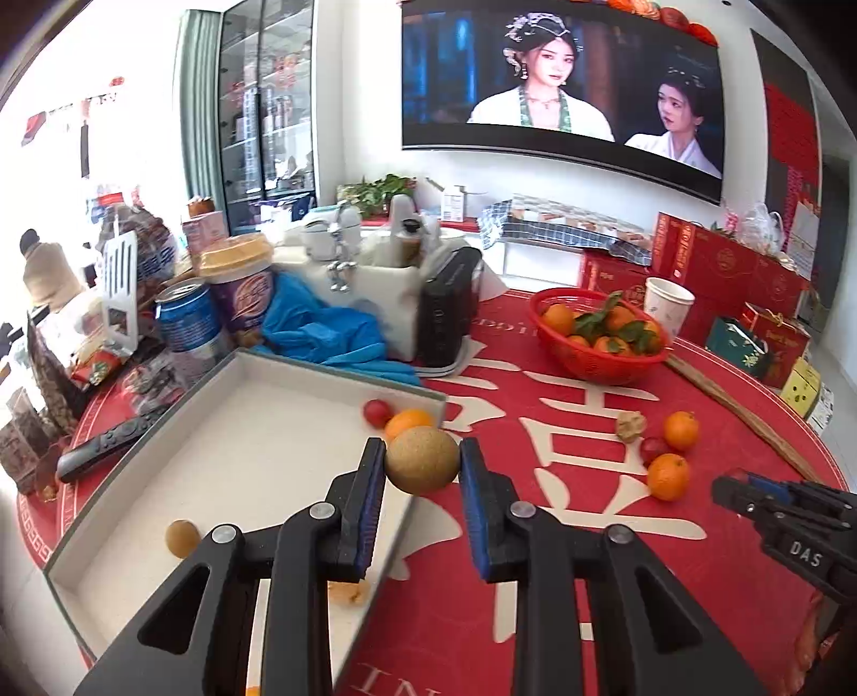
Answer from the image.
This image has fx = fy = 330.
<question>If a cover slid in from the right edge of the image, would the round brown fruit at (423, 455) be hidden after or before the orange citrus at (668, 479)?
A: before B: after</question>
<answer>B: after</answer>
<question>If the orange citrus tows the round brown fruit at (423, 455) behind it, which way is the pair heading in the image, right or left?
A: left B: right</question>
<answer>B: right</answer>
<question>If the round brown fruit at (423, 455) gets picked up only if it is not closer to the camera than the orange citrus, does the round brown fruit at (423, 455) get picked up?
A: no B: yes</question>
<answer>A: no</answer>
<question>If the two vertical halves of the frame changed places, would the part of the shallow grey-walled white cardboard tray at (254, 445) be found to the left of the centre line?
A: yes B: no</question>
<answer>B: no</answer>
